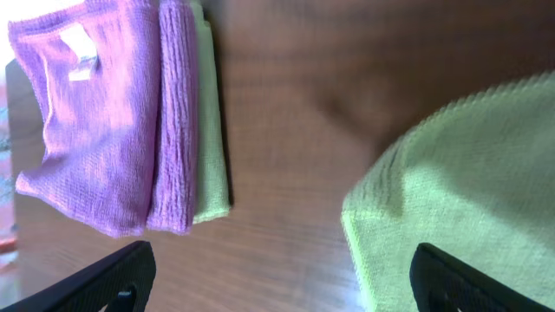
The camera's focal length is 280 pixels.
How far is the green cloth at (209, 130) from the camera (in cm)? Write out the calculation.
Real span ≈ 14.2 cm
Endpoints: (208, 23), (211, 218)
Apparent span = √((211 - 208)² + (218 - 23)²) = 195 px
Distance = focal length · real span / apparent span = 280 · 14.2 / 195 = 20.4 cm
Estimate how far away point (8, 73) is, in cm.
50.5
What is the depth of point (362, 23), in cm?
14.7
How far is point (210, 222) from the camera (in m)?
0.217
